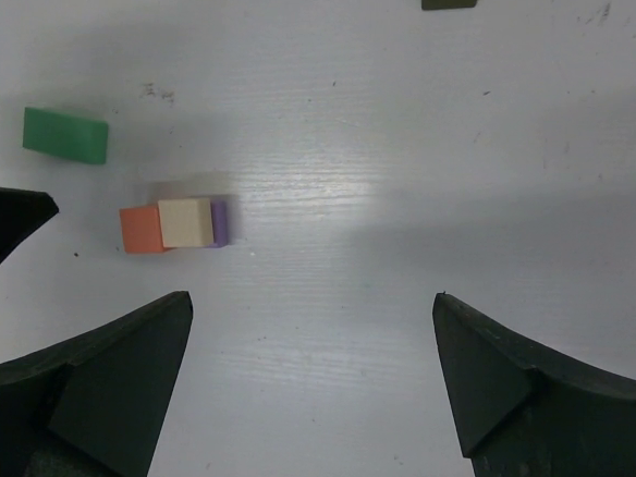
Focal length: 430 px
Query: Viewed upside down, would the green block seen at [59, 134] look higher in the photo than the orange block seen at [141, 230]?
Result: no
Query: In which direction, leftward or rightward from the camera, would a sideways sweep of the green block seen at [59, 134] bring it into contact with the purple block seen at [219, 207]?
Result: rightward
Query: After a quarter turn to the left, which edge would the orange block seen at [141, 230] be closer to, the bottom or top?
Result: bottom
Query: If you convert top-origin pixel y to y-up coordinates using y' = height - y, which has the larger y', the green block seen at [59, 134] or the purple block seen at [219, 207]?
Result: the green block
